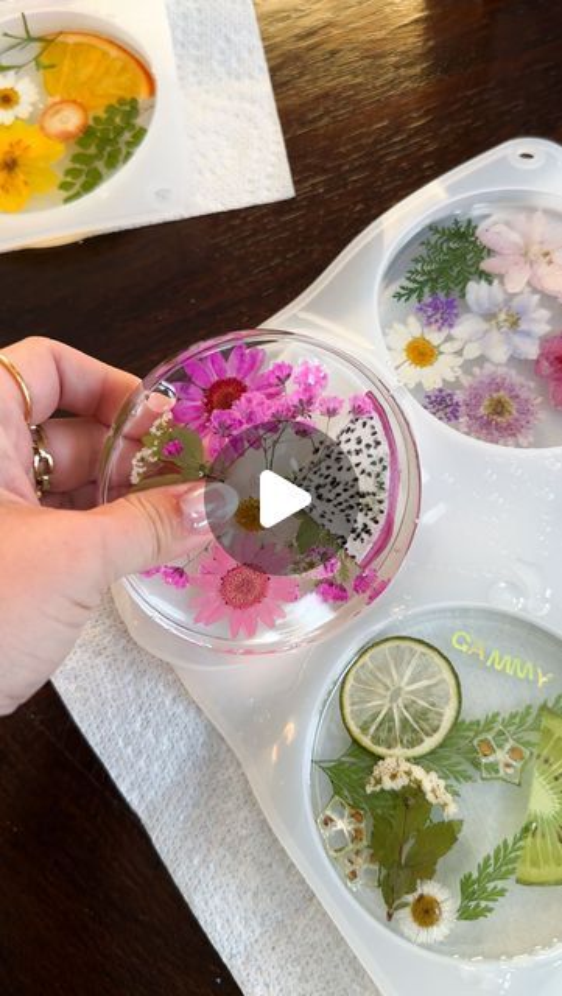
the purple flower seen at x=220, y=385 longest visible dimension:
0.035 m
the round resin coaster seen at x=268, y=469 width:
0.101 m
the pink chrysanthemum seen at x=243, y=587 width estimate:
0.032 m
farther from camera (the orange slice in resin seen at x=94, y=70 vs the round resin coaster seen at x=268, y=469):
the orange slice in resin
